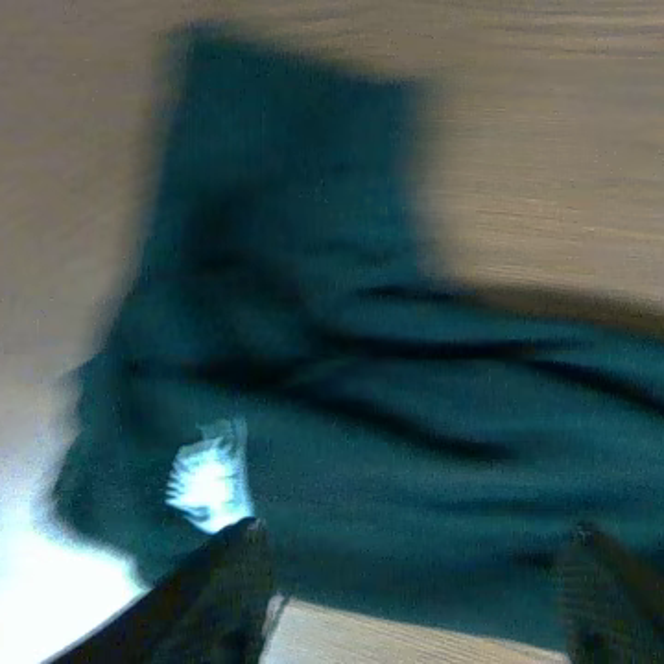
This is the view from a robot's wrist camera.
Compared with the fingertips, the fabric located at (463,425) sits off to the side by 1.9 cm to the right.
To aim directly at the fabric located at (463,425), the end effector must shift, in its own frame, down.
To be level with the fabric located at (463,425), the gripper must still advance 12.3 cm.
